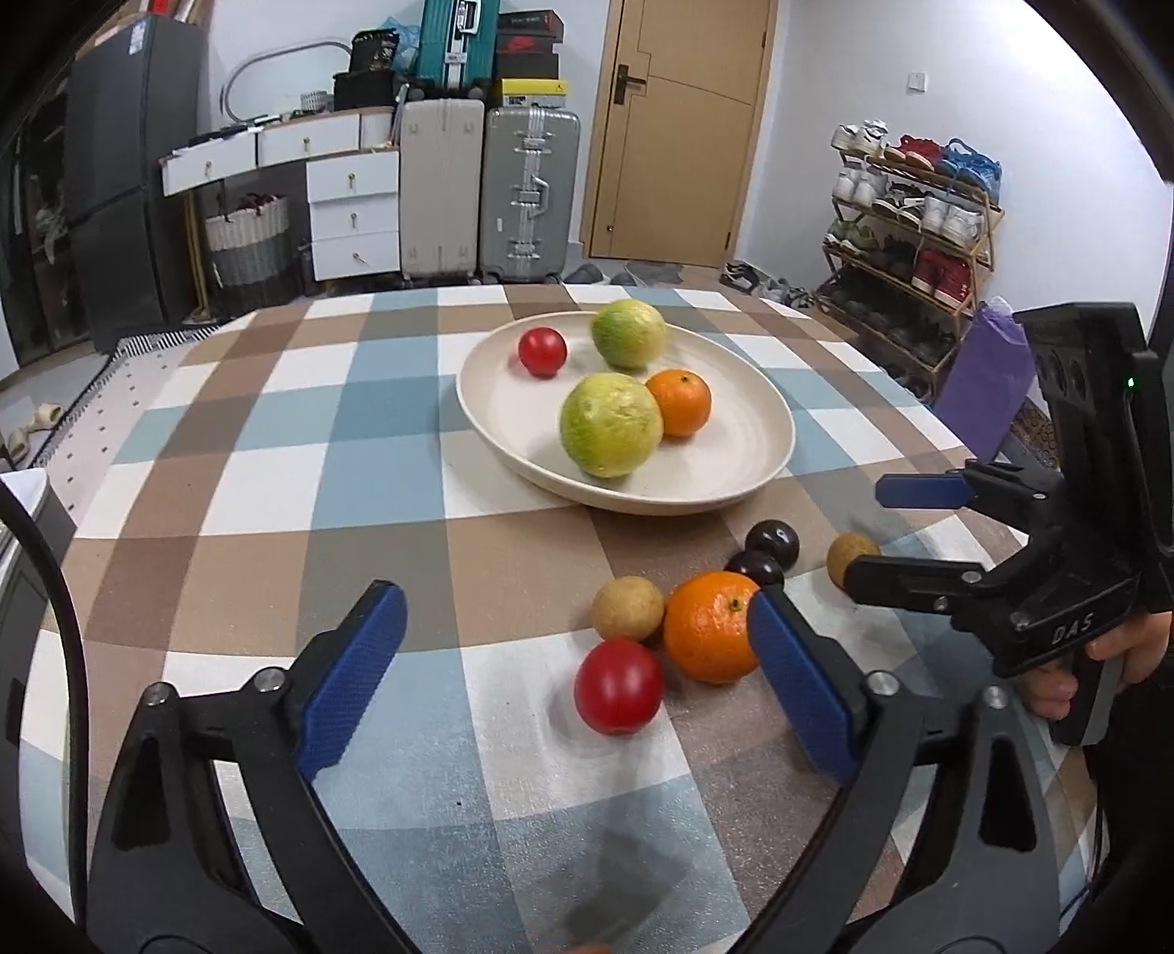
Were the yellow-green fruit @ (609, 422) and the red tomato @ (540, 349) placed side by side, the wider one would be the yellow-green fruit.
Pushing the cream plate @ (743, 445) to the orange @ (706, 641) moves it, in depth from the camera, closer
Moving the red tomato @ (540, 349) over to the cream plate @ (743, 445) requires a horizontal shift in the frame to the right.
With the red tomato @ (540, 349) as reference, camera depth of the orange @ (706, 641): closer.
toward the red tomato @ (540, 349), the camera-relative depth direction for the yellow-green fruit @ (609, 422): farther
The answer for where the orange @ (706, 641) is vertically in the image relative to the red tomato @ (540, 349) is down.
